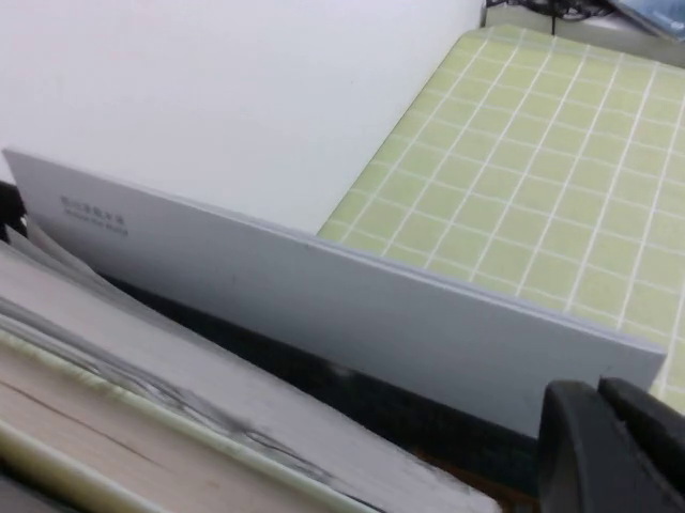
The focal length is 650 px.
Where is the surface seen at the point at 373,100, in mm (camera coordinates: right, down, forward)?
(30, -173, 697)

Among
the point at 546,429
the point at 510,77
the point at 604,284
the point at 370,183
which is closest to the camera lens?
the point at 546,429

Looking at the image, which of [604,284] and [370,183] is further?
[370,183]

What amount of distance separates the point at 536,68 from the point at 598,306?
0.430 m

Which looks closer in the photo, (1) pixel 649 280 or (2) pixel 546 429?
(2) pixel 546 429

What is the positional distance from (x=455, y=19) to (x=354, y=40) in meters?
0.323

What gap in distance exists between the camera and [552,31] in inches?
37.92

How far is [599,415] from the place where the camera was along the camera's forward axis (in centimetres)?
9.8

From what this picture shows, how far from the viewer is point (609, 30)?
0.921 m

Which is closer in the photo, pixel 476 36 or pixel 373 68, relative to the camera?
pixel 373 68

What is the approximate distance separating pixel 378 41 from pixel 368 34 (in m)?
0.028

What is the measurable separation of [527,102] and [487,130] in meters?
0.084

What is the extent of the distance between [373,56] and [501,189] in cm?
19.8

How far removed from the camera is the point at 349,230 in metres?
0.670

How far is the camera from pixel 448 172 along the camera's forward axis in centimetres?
73.4

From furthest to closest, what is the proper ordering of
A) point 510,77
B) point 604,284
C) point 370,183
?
point 510,77
point 370,183
point 604,284

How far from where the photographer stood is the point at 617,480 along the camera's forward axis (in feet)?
0.264

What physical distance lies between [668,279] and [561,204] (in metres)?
0.132

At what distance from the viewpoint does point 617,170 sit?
2.372 ft

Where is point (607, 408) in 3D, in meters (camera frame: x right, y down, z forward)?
(0.040, 0.022, 0.100)

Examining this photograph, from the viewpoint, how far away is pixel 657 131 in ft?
2.534

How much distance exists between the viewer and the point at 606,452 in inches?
3.43

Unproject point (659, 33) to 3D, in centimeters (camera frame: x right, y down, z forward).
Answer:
(42.8, -31.3, 89.2)
